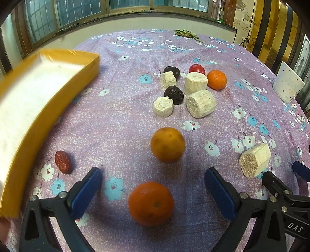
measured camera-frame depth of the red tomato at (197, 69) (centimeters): 18.1
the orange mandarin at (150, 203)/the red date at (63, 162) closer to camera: orange mandarin
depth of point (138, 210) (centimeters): 6.7
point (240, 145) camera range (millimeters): 125
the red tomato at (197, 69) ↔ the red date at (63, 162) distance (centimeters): 22.5
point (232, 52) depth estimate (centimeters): 36.3
